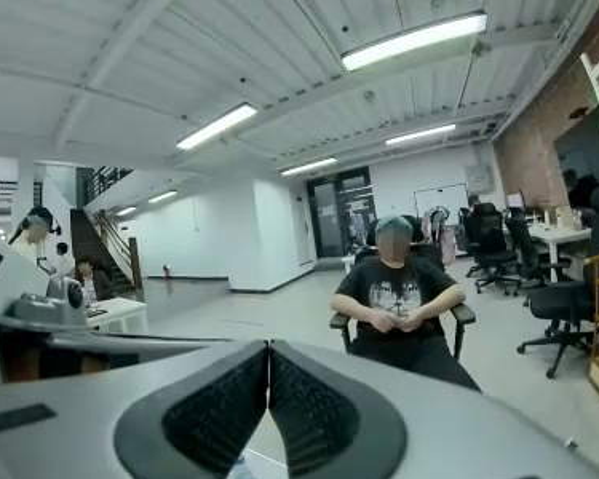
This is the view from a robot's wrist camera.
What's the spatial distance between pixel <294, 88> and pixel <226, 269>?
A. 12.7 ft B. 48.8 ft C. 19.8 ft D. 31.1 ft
A. 12.7 ft
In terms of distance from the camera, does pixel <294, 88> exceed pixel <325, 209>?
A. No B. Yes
A. No
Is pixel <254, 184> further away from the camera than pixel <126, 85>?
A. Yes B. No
A. Yes
